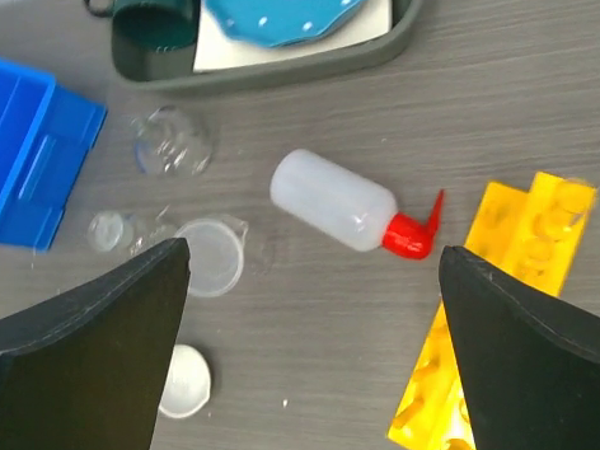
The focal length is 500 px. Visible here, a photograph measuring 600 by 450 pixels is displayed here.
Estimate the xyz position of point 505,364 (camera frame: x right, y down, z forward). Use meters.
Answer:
(0.040, 0.027, 0.097)

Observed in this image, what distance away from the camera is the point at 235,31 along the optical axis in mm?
487

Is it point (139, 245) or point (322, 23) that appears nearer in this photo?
point (322, 23)

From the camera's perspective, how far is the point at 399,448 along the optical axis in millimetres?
421

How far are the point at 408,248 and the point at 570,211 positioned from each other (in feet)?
0.42

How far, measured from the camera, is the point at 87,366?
3.48 inches

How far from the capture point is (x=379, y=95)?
47.7cm

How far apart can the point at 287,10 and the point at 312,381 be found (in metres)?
0.35

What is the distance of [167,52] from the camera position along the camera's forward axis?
57.6 cm

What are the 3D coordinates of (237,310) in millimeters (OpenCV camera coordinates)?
(-61, 84, 498)

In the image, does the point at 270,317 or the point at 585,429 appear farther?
the point at 270,317

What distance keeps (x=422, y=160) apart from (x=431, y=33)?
128 millimetres

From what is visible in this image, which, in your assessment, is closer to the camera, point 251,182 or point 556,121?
point 556,121

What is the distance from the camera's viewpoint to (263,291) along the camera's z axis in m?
0.49

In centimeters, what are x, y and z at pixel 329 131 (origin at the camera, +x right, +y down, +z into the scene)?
(3.0, -9.3, 49.2)

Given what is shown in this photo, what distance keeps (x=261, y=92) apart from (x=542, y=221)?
1.058 ft

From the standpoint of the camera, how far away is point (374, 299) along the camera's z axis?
44.8 centimetres

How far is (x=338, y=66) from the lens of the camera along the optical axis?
0.46 metres

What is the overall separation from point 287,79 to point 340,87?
5.3 cm

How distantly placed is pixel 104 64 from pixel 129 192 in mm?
181

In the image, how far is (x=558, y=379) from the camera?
0.248 feet

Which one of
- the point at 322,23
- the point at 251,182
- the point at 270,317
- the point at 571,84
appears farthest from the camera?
the point at 251,182

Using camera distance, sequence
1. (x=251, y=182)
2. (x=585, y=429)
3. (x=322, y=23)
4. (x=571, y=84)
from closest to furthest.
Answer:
(x=585, y=429), (x=571, y=84), (x=322, y=23), (x=251, y=182)
